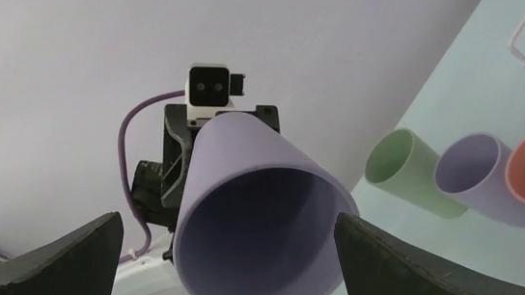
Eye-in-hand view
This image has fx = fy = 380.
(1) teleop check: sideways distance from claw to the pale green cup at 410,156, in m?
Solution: Right 0.219 meters.
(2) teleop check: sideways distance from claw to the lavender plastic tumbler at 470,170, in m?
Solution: Right 0.286 meters.
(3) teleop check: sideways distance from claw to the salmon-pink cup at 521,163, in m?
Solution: Right 0.259 meters.
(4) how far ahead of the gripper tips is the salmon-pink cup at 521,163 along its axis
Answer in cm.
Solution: Approximately 13.7 centimeters.
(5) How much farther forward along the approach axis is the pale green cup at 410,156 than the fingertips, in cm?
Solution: Approximately 22.7 centimeters.
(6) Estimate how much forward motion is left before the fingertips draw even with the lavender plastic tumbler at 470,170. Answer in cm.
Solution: Approximately 20.6 centimeters.
